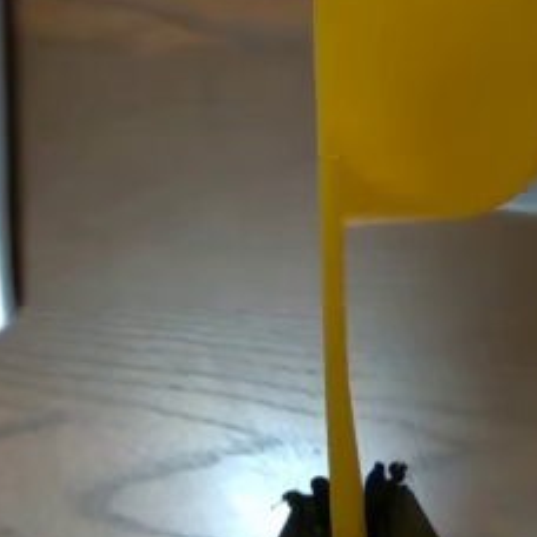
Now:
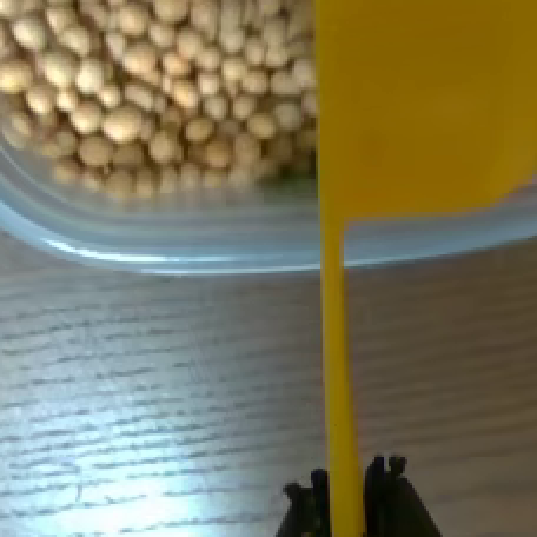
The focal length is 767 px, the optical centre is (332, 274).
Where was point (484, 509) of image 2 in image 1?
out of view
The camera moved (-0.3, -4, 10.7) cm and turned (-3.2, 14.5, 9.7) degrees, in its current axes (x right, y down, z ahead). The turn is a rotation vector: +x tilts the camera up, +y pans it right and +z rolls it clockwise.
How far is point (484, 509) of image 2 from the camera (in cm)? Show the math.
In image 1: out of view, so can't triangulate
Depth by eye ≈ 26.3 cm
